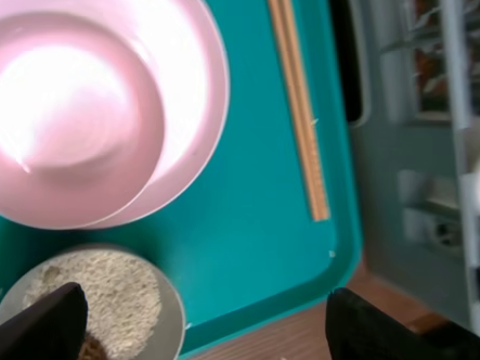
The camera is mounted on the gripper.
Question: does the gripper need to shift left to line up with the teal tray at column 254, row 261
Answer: No.

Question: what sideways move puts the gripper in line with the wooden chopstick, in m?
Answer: 0.095 m right.

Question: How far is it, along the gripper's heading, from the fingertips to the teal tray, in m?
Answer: 0.167 m.

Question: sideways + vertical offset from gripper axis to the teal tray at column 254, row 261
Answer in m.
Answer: 0.039 m right; 0.123 m down.

